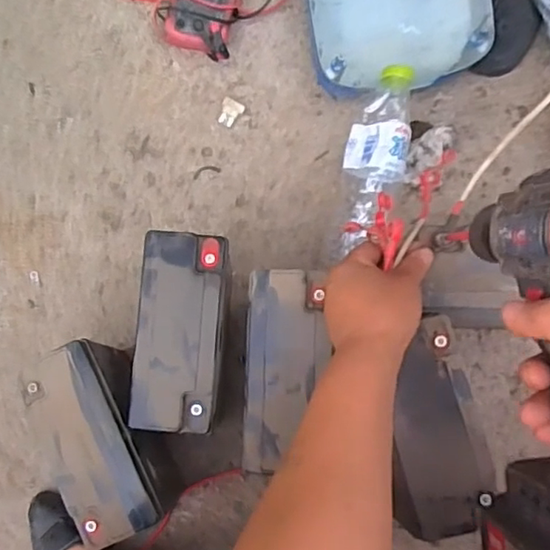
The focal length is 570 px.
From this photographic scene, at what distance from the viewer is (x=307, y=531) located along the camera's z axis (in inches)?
11.09

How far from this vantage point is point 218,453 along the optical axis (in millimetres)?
629

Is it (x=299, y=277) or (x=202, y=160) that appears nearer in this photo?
(x=299, y=277)

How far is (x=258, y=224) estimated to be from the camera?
2.222 ft

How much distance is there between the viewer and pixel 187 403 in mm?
473

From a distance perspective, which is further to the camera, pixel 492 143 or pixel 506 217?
pixel 492 143

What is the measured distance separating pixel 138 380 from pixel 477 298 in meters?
0.295

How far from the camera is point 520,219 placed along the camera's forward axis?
32.1 cm

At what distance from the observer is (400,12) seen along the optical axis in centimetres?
70.2

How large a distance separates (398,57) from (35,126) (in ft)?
1.396

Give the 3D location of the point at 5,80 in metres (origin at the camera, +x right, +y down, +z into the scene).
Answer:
(-0.324, -0.232, 0.667)

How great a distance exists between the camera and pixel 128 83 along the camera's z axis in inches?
26.67

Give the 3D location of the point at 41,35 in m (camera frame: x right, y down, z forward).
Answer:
(-0.281, -0.283, 0.676)

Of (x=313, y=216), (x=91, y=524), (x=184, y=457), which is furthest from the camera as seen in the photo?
(x=313, y=216)

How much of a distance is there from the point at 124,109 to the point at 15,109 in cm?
13.2

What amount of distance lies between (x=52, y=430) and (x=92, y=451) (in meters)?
0.041

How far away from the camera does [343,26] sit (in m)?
0.687

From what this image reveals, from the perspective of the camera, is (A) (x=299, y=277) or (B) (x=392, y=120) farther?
(B) (x=392, y=120)

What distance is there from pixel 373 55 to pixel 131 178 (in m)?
0.306

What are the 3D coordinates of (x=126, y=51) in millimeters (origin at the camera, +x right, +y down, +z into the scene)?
(-178, -260, 681)

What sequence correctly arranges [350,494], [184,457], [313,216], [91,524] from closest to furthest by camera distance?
[350,494], [91,524], [184,457], [313,216]

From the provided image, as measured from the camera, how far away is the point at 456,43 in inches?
27.10

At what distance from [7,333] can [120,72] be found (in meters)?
0.338
